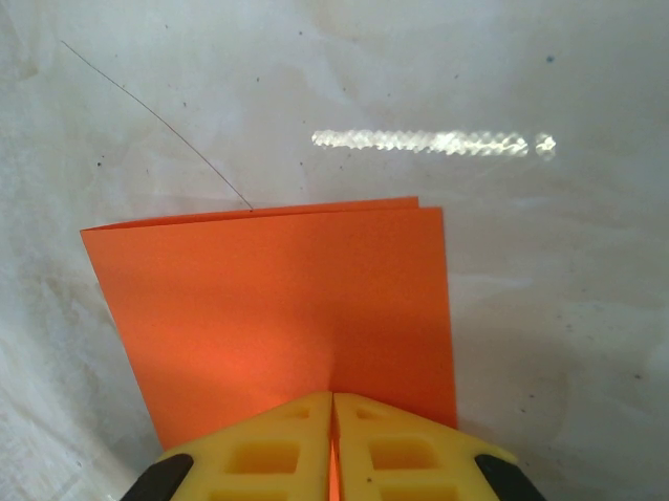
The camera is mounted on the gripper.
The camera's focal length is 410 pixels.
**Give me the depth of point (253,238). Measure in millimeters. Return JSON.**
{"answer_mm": 88}

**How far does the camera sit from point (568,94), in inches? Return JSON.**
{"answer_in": 2.1}

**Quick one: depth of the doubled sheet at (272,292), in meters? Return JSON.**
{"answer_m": 0.091}

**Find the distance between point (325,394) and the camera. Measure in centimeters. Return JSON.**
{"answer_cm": 8.6}

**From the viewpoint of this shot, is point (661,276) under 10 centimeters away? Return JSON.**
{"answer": true}

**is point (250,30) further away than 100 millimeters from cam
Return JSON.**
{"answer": false}

